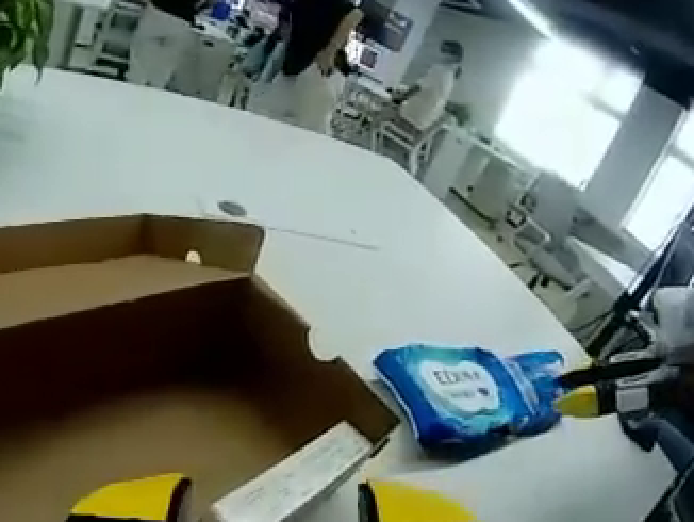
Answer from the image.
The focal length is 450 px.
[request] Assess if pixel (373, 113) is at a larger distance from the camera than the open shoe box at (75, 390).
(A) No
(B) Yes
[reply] (B) Yes
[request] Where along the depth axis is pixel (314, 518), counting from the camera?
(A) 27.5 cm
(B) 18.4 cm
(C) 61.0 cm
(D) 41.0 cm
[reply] (A) 27.5 cm
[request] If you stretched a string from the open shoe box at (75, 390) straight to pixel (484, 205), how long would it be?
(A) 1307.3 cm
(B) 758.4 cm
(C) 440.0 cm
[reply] (C) 440.0 cm
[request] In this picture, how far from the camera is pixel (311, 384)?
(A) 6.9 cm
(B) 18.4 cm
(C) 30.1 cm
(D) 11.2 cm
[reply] (C) 30.1 cm
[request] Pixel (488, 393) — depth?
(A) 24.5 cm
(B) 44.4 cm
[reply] (B) 44.4 cm
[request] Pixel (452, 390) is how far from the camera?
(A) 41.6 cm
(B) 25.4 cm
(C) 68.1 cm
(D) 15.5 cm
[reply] (A) 41.6 cm
